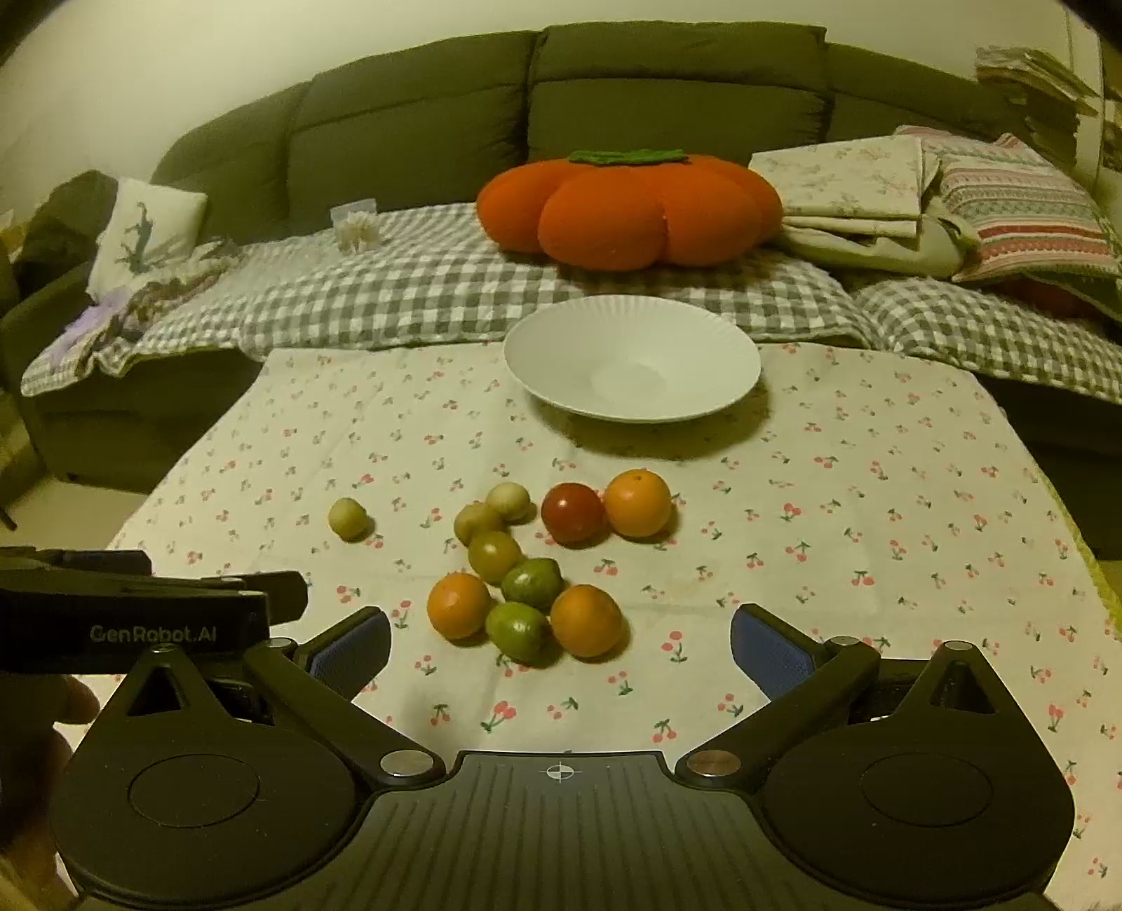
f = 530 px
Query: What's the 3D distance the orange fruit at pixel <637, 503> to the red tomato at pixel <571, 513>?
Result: 38 mm
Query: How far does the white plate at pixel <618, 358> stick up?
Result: 40 mm
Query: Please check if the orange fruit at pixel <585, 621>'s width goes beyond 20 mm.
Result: yes
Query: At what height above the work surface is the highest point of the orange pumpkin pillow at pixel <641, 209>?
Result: 163 mm
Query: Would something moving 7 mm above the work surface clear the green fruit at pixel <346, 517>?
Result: no
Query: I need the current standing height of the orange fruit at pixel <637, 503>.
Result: 29 mm
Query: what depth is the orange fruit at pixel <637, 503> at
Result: 294 mm
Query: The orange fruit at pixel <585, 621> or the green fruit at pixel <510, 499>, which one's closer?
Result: the orange fruit
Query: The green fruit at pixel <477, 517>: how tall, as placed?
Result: 21 mm
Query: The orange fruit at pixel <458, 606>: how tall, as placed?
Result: 25 mm
